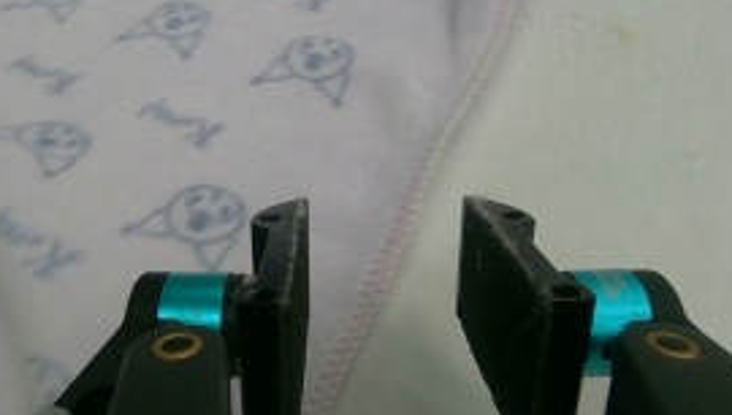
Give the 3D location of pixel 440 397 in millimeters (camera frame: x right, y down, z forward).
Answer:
(15, 38, 118)

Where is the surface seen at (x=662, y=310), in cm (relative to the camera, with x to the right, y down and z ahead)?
(3.7, 1.3, 7.6)

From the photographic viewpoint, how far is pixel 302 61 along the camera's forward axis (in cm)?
18.0

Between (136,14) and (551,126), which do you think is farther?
(136,14)

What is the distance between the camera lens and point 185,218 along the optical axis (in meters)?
0.15

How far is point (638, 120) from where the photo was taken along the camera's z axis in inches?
6.19

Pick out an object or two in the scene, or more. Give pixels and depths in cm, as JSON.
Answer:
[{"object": "stitched side hem", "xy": [413, 196], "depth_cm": 14.8}]

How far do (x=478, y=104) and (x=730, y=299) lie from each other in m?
0.07

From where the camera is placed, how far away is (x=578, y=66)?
0.17 metres

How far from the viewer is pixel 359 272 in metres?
0.14

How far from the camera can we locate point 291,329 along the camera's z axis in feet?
0.24

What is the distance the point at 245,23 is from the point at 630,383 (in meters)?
0.17

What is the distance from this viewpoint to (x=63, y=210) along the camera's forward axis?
0.15m

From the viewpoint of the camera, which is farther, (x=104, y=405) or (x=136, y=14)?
(x=136, y=14)

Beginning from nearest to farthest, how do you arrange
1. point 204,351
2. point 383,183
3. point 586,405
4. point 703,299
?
point 204,351 → point 586,405 → point 703,299 → point 383,183

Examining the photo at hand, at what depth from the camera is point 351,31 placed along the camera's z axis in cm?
18.6

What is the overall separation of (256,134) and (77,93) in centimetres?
6.3

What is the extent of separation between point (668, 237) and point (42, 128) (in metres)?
0.17
